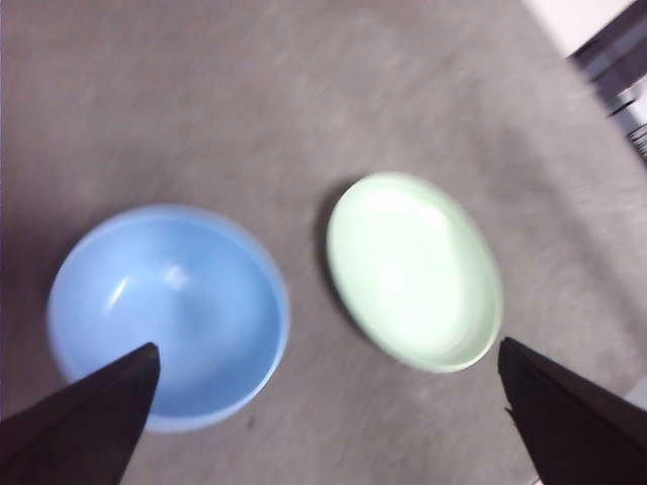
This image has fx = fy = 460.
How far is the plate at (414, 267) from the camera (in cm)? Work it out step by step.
Physical span ≈ 20.0 cm
Edge pixels: (355, 182), (472, 363)
Span in pixels = sqrt((472 - 355)^2 + (363 - 182)^2) = 216 px
Depth = focal length * physical span / span in pixels = 460 * 20.0 / 216 = 42.6 cm
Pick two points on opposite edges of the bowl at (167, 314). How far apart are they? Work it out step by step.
Physical span ≈ 13.9 cm
Edge pixels: (68, 254), (272, 374)
Span in pixels = sqrt((272 - 68)^2 + (374 - 254)^2) = 237 px
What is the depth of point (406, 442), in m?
0.377
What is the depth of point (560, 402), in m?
0.093
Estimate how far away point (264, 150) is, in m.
0.438
